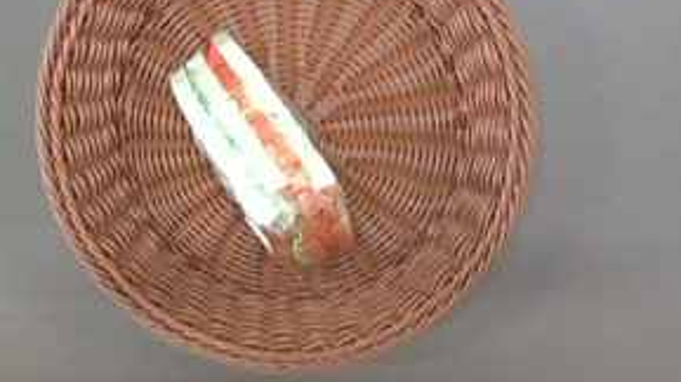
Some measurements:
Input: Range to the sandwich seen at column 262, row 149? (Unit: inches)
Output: I'd say 19.4 in.
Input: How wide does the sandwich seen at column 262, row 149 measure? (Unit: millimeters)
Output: 50 mm wide.
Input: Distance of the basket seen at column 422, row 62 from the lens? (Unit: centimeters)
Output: The basket seen at column 422, row 62 sits about 57.3 cm away.
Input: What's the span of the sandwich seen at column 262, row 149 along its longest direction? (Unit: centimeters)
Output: Looks like 14.0 cm.
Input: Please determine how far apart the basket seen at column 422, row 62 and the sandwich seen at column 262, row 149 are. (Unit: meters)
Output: Looks like 0.138 m.
